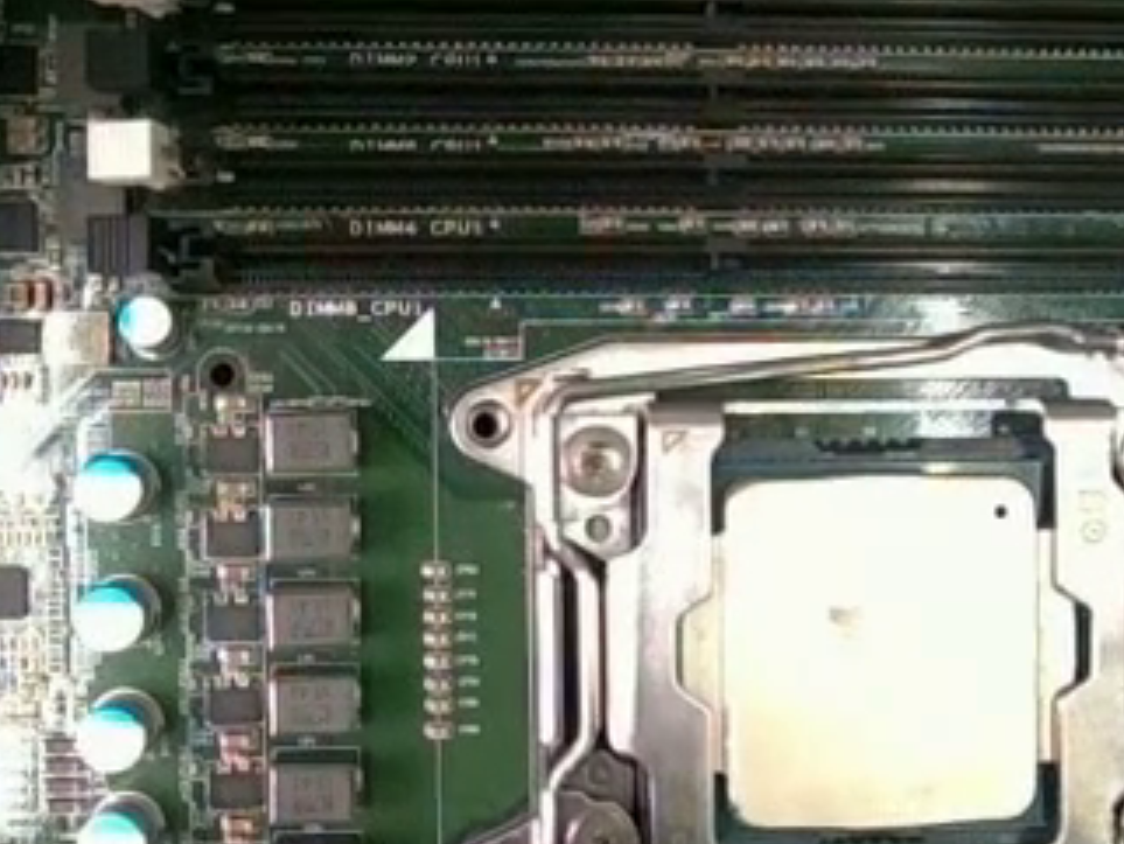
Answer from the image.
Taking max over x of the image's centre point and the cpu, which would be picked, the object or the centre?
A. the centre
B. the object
B. the object
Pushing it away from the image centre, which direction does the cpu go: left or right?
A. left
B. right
B. right
